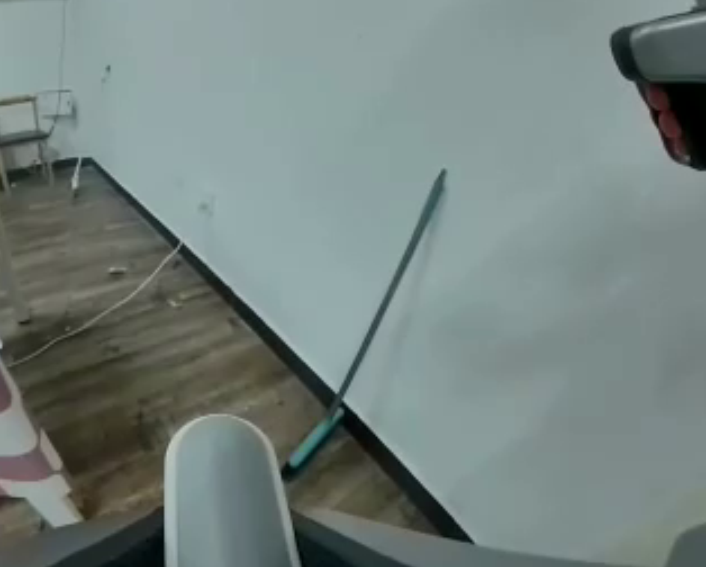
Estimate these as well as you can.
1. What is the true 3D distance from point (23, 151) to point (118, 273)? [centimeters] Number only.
187
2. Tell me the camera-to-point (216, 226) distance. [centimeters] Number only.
128
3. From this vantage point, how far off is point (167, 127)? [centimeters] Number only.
135
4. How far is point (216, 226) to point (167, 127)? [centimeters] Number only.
58
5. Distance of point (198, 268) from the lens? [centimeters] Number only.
144
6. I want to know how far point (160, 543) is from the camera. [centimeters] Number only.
6
